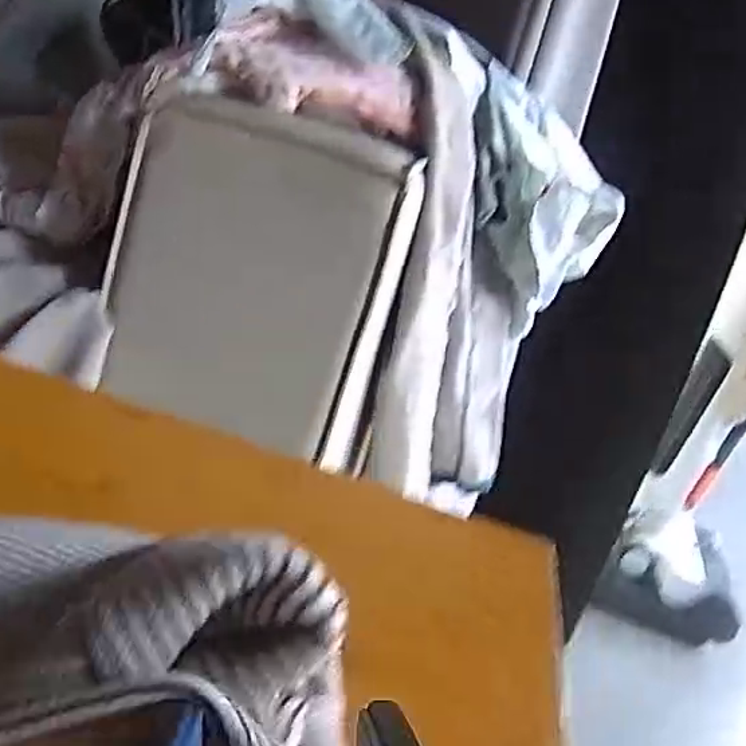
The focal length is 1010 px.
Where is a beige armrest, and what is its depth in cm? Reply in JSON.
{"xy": [266, 230], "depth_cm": 82.7}
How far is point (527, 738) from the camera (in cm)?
34.7
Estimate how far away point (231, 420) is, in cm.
89.3
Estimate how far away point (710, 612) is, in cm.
162.2
